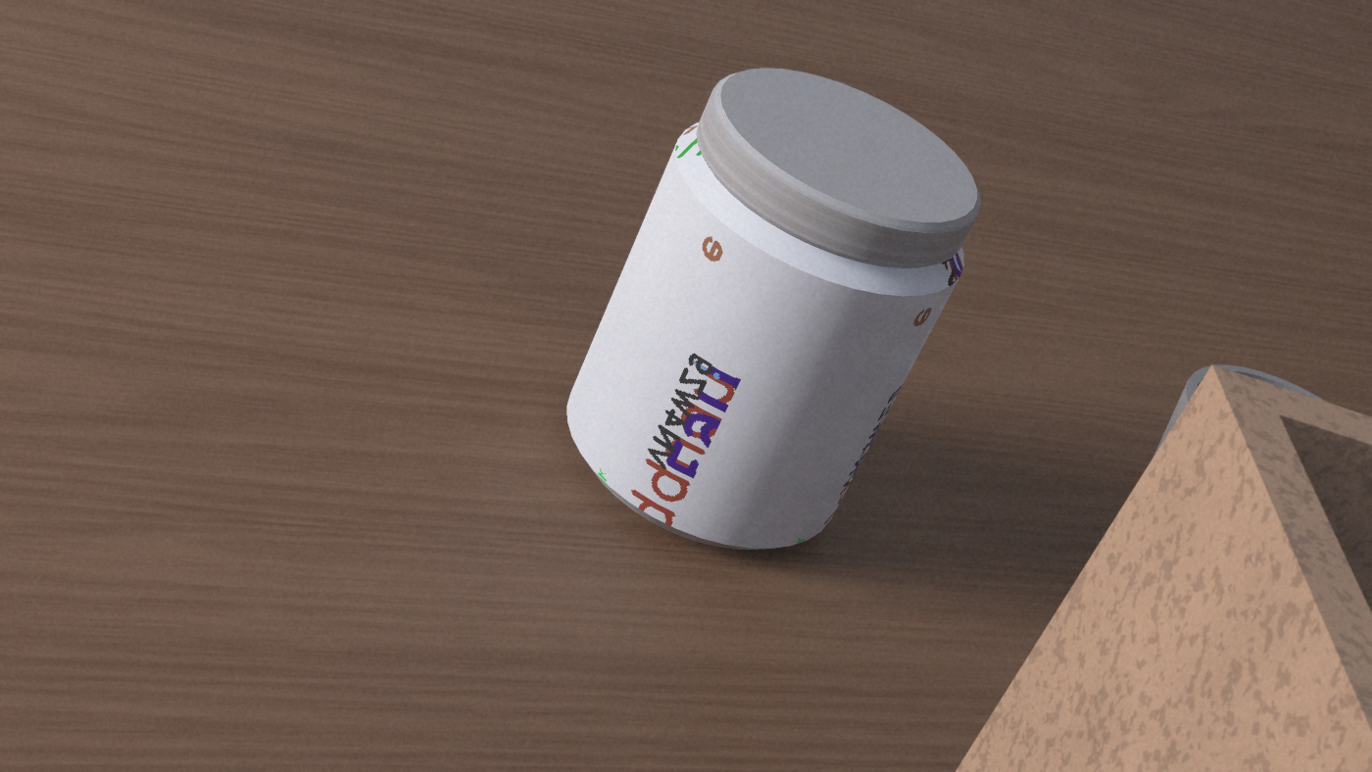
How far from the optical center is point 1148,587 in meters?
0.267

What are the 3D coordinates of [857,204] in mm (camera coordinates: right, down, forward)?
(45, -47, 517)

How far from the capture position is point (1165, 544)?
0.266 metres

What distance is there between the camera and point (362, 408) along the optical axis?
0.568m

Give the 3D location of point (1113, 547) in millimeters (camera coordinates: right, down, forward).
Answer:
(60, 23, 280)

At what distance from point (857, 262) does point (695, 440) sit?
0.070 metres

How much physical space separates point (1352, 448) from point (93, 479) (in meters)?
0.335

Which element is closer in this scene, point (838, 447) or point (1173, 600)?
point (1173, 600)

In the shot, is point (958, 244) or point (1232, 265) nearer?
point (958, 244)

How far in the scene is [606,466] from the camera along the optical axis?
571 mm

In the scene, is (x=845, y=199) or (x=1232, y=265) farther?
(x=1232, y=265)

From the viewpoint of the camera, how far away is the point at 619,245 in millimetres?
700

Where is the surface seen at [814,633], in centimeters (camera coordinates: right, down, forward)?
(3.6, 7.0, 56.2)

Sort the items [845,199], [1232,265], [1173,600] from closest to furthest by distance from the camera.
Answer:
[1173,600] < [845,199] < [1232,265]

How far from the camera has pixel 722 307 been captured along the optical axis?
0.533 m

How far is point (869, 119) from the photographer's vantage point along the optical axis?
0.566 meters

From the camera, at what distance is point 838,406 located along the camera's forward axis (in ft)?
1.798

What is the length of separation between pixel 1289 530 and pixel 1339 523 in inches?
1.54

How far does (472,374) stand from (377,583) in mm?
107

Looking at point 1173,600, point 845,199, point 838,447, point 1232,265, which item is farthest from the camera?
point 1232,265

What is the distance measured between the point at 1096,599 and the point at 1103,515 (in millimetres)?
402

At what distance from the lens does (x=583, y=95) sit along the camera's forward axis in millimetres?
787

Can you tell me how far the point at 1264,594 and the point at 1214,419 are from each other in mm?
32
